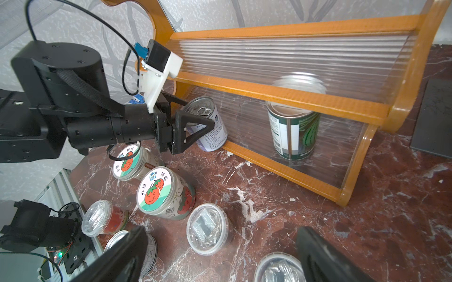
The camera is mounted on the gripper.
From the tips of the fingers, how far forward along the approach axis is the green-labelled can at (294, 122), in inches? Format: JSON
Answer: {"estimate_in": 5.4}
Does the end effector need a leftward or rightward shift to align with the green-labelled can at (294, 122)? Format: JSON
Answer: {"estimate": "right"}
